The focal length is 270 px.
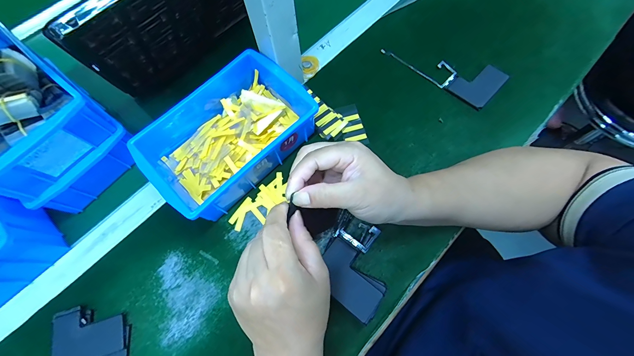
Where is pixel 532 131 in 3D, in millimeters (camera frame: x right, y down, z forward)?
(299, -65, 378)

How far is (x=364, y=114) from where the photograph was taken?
0.39 m

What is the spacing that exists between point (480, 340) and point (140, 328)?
0.34 m

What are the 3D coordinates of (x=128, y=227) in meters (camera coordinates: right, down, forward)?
(-0.243, 0.064, 0.351)

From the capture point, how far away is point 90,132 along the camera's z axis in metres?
0.31

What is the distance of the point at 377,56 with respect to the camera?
0.43m

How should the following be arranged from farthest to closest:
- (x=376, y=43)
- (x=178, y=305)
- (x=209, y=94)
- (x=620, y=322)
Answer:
(x=376, y=43)
(x=209, y=94)
(x=178, y=305)
(x=620, y=322)

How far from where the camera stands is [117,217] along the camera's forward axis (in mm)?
358

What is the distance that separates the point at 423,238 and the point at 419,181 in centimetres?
10.5

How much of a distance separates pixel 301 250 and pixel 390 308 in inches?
5.87

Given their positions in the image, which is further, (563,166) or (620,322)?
(563,166)

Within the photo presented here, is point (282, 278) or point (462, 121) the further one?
point (462, 121)

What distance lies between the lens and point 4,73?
283 mm

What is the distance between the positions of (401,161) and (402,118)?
2.64 inches

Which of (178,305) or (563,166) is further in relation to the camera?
(178,305)

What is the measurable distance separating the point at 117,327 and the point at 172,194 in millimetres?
160

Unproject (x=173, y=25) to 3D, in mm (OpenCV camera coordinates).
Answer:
(-176, -188, 335)

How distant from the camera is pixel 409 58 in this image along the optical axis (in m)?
0.43

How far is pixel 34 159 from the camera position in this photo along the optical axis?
285mm

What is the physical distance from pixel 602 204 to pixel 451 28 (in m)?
0.33

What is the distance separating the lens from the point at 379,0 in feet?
1.59

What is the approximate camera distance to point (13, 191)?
286 millimetres

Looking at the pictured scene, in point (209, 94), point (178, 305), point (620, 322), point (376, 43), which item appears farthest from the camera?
point (376, 43)
